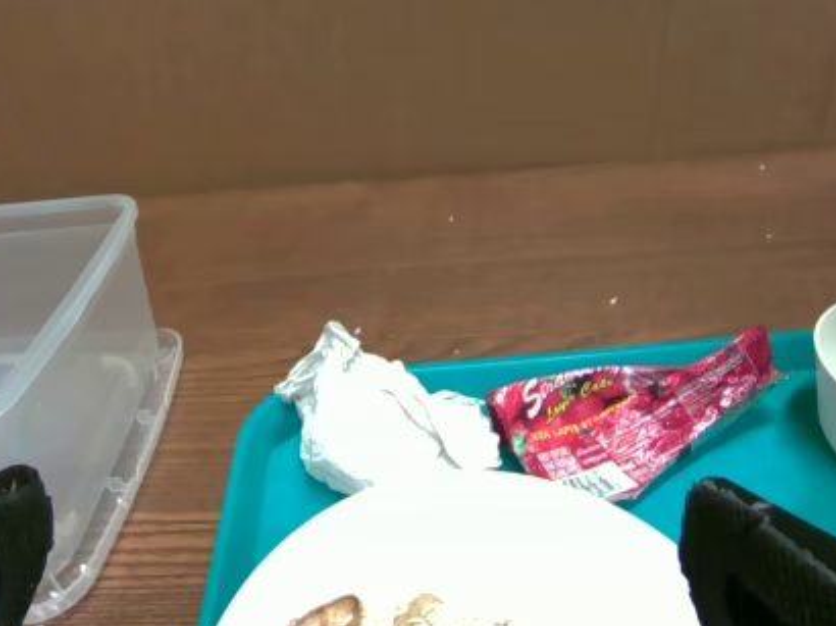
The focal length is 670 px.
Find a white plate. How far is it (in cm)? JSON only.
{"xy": [496, 541], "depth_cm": 25.7}
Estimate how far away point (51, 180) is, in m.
0.651
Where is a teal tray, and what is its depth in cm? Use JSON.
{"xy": [767, 449], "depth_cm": 30.0}
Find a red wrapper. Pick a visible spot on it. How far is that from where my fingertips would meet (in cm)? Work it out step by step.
Where the fingertips would meet: pixel (362, 504), depth ~ 9.5 cm
Red wrapper: pixel (600, 427), depth ~ 30.3 cm
Forward = object depth - fingertip depth = 30.3 - 9.5 = 20.8 cm
Right of the fingertips ~ 10.7 cm
Down from the fingertips ~ 3.8 cm
Straight-line distance = sqrt(forward**2 + right**2 + down**2) = sqrt(20.8**2 + 10.7**2 + 3.8**2) = 23.7 cm
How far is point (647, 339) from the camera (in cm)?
38.1
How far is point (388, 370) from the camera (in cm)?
30.7
